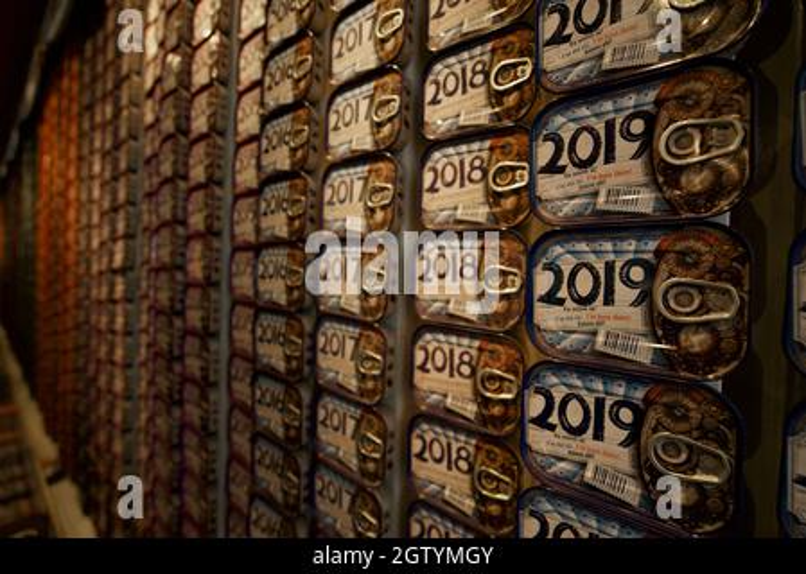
the canned fish product near (643, 298) real-world length (inches): 4
the canned fish product near (643, 298) depth from viewpoint (inches): 13
